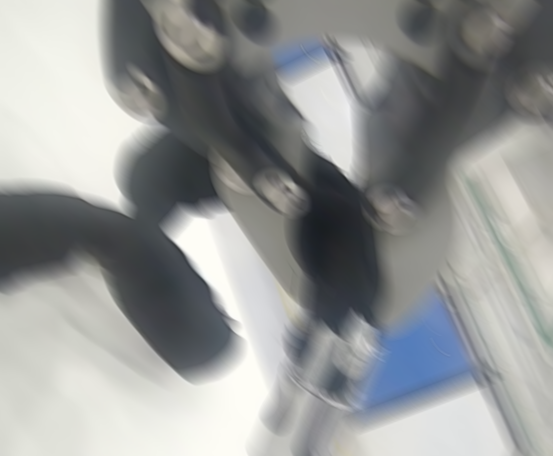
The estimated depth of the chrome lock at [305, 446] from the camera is 9.3 cm.
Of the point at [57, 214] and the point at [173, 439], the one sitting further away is the point at [173, 439].
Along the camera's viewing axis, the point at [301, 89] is 359.0 cm out.
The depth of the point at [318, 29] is 6.6 cm.
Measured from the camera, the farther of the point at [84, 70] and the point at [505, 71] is the point at [84, 70].
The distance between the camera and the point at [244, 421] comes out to 28.8 cm.
